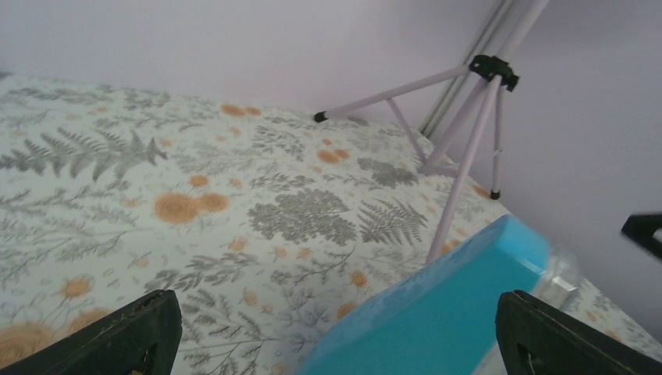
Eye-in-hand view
(1) Check the photo: how much farther is the point at [368, 60] than the point at [83, 273]?
A) 42 cm
B) 154 cm
C) 80 cm
D) 22 cm
Solution: A
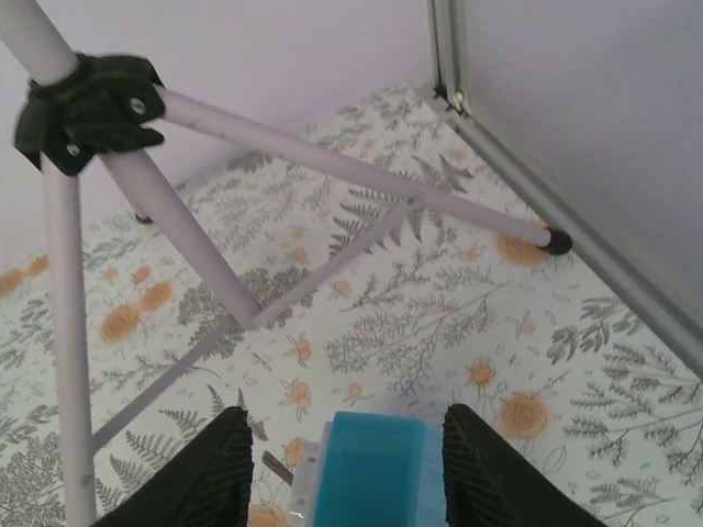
(2) Check the photo: how much farther is the point at [303, 181] than the point at [87, 160]?
A) 250 cm
B) 30 cm
C) 60 cm
D) 123 cm
Solution: B
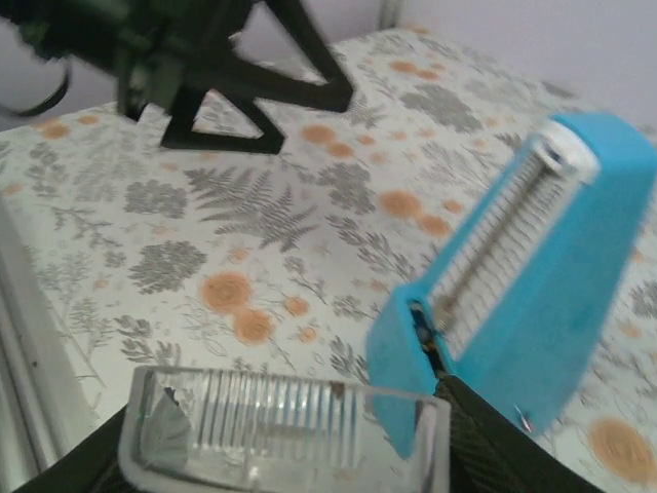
(3) Check the photo: how much farther is the point at [528, 87] than the point at [365, 297]?
A) 55 cm
B) 30 cm
Solution: B
